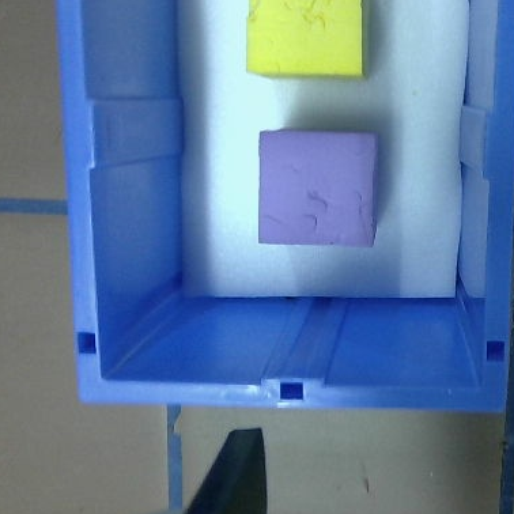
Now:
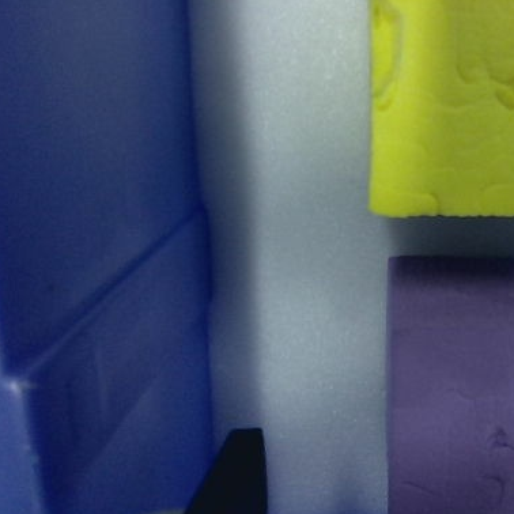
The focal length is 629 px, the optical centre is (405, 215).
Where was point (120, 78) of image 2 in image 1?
[137, 10]
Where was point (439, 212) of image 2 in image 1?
[279, 71]
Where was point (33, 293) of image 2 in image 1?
[95, 78]
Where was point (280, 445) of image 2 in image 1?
[219, 240]
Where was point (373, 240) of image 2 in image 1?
[272, 117]
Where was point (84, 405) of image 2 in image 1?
[111, 140]
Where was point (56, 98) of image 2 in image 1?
[108, 7]
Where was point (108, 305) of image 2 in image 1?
[124, 105]
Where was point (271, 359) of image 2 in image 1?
[215, 186]
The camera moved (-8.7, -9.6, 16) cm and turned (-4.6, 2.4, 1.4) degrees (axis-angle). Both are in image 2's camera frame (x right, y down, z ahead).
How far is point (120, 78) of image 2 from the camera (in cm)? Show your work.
Match in image 1: (137, 10)
Lens distortion: small
Corrected for the turn = (137, 10) rotated by (4.6, -2.4, -1.4) degrees = (91, -45)
Shift in y = -45 − 78 = -123 px
Pixels from centre = -45 − 215 = -260 px
Depth = (focal length × move down − pixels from centre × move ahead) ÷ shift = (629 × (-9.6) − (-260) × 16) ÷ (-123) = (-6038.4 − (-4160)) ÷ (-123) = -1878.4 ÷ (-123) = 15.3 cm
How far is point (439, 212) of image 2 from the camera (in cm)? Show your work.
Match in image 1: (279, 71)
Lens distortion: small
Corrected for the turn = (279, 71) rotated by (4.6, -2.4, -1.4) degrees = (244, 19)
Shift in x = 244 − 439 = -195 px
Pixels from centre = 244 − 405 = -161 px
Depth = (focal length × move right − pixels from centre × move ahead) ÷ shift = (629 × (-8.7) − (-161) × 16) ÷ (-195) = (-5472.3 − (-2576)) ÷ (-195) = -2896.3 ÷ (-195) = 14.9 cm
